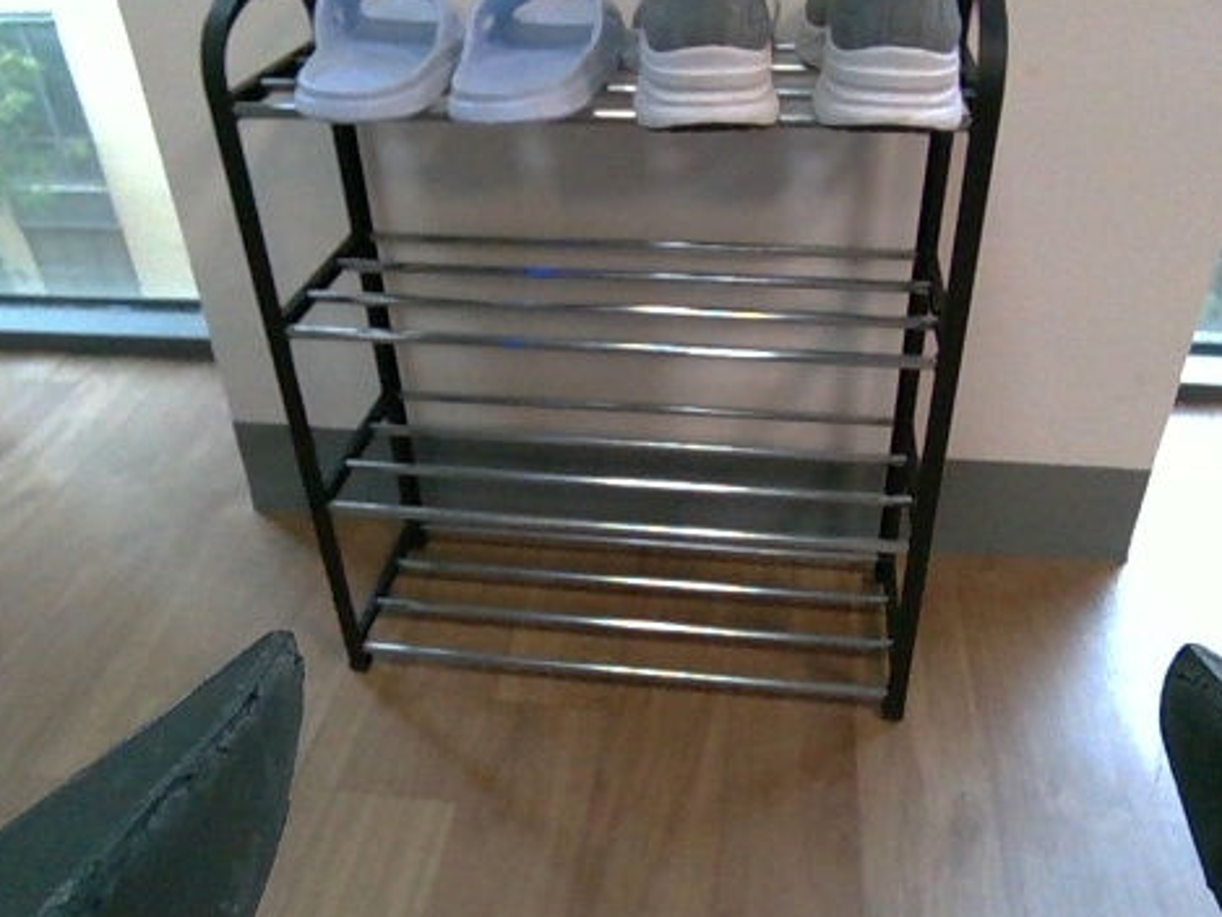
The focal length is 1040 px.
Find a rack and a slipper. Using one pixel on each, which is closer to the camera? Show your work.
Rack: pixel (511, 579), depth ≈ 105.3 cm
Slipper: pixel (384, 35), depth ≈ 71.9 cm
Comparison: 71.9 < 105.3
Closer to the camera: slipper
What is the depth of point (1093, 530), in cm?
105.6
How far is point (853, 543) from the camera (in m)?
1.009
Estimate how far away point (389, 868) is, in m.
0.790
